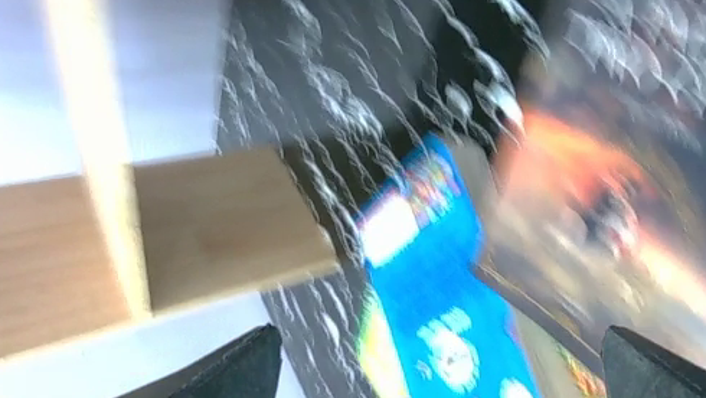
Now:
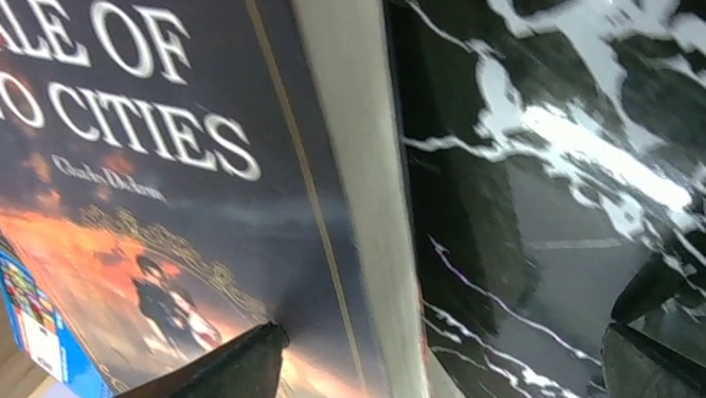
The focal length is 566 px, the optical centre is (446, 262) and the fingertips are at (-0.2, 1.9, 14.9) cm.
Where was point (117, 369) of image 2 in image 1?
[504, 249]
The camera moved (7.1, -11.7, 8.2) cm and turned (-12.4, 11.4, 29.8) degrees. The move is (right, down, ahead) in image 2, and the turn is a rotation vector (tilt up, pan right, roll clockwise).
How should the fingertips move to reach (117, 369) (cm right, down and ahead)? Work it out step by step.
In image 1: (504, 249)
Lens distortion: small
Corrected for the turn = (504, 249) rotated by (12.4, -11.4, -29.8) degrees = (349, 130)
Parallax in y = 130 − 369 = -239 px
Pixels from centre = 130 − 262 = -132 px
Depth = (focal length × move down − pixels from centre × move ahead) / parallax = (566 × (-11.7) − (-132) × 8.2) / (-239) = (-6622.2 − (-1082.4)) / (-239) = -5539.8 / (-239) = 23.2 cm
Right of the camera ≈ -13.7 cm
Down from the camera ≈ 4.4 cm
Offset = (right, down, depth) − fingertips = (-13.7, 4.4, 23.2) − (-0.2, 1.9, 14.9) = (-13.5, 2.5, 8.3) cm
Between the fingers? no
